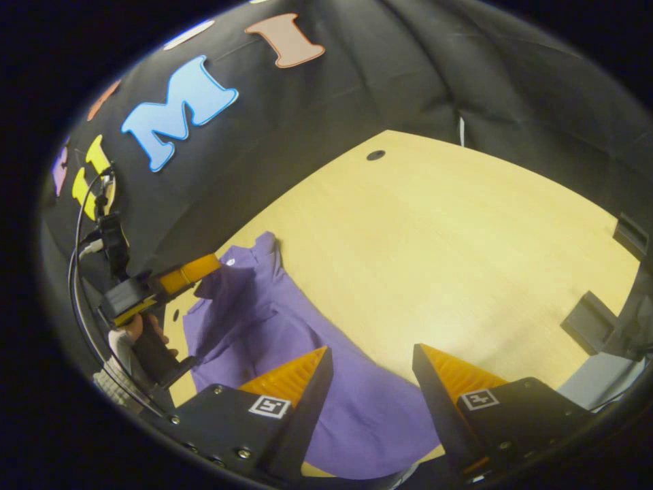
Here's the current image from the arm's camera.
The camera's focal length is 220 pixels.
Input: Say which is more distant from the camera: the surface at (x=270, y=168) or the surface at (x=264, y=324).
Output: The surface at (x=270, y=168) is the more distant one.
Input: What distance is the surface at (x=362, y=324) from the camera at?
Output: 26.5 cm from the camera.
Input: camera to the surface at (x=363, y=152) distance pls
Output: 64.1 cm, roughly.
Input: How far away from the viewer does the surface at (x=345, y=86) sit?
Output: Depth: 52.3 cm.
